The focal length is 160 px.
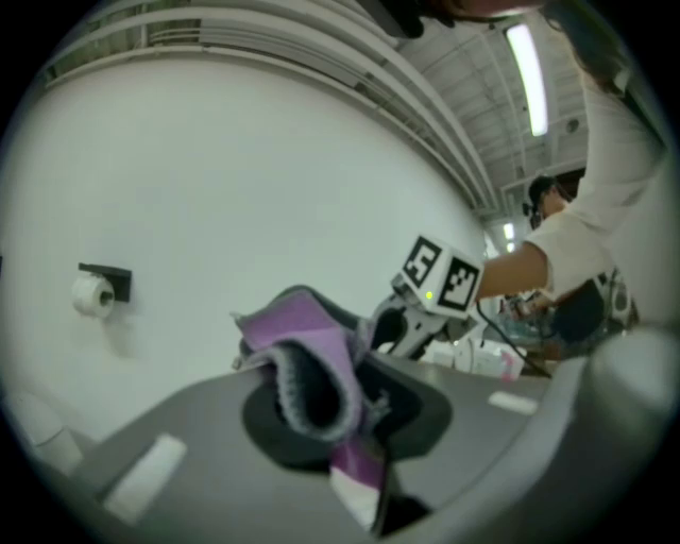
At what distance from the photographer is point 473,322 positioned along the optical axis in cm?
20.4

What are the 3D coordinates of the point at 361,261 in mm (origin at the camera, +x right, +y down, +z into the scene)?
(94, -46, 742)

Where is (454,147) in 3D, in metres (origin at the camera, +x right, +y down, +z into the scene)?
(1.170, -1.301, 1.206)

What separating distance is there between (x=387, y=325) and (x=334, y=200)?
0.631m

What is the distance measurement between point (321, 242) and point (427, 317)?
529 mm

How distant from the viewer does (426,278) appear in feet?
0.525

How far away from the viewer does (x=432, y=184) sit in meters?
1.417

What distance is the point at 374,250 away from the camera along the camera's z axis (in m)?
0.798

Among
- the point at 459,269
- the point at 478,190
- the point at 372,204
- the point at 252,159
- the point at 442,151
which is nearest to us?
the point at 459,269

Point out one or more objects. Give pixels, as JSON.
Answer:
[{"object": "purple cloth", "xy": [303, 361]}]

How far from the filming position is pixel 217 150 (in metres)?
0.435

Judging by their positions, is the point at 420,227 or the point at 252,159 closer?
the point at 252,159

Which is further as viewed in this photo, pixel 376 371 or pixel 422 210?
pixel 422 210

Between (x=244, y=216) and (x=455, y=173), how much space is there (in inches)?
91.27

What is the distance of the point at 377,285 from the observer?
2.558 feet

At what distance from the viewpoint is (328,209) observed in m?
0.680

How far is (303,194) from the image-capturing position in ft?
2.036

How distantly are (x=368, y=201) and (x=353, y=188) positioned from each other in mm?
108
